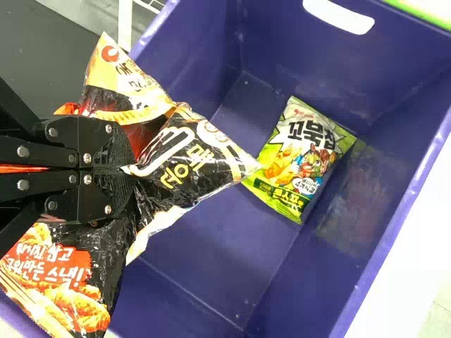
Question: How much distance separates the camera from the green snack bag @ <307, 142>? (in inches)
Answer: Around 13.8 in.

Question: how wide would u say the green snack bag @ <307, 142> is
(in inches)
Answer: Best guess: 3.4 in.

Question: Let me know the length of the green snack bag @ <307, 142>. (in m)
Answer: Maybe 0.137 m.

